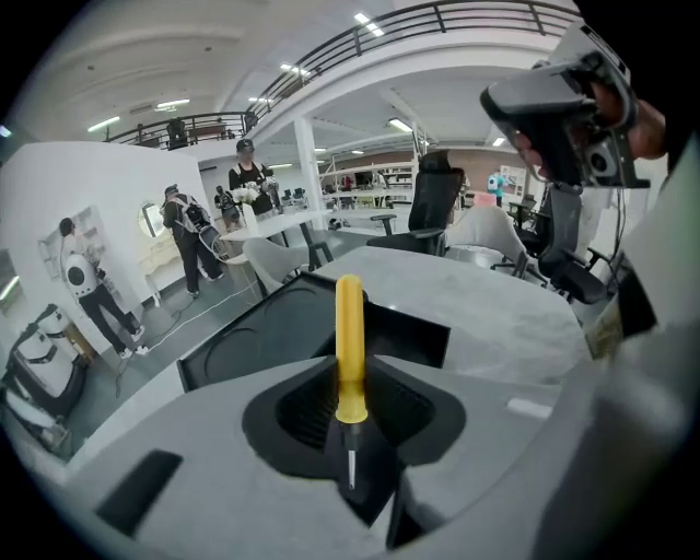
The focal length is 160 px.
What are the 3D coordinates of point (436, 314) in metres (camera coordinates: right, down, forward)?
(0.161, 0.073, 0.285)

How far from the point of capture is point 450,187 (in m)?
0.980

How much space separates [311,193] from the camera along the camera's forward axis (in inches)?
125.72

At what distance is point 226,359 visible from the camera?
166mm

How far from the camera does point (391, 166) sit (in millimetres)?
2206

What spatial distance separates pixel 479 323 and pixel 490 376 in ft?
0.339

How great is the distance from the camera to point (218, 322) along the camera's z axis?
1464 mm

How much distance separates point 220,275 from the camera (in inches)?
94.23

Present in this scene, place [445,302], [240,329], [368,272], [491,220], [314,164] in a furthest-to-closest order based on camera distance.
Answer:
[314,164], [491,220], [368,272], [445,302], [240,329]

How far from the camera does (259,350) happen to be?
17.9 centimetres

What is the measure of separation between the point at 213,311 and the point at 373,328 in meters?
2.175

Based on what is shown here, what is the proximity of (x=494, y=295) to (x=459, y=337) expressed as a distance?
157 millimetres

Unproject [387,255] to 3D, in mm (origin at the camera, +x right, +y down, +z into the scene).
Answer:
(114, -63, 503)

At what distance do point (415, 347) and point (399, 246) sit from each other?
1.127m

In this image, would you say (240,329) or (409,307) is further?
(409,307)

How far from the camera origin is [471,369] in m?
0.187

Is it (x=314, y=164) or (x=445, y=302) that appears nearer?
(x=445, y=302)

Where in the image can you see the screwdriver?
(348,339)
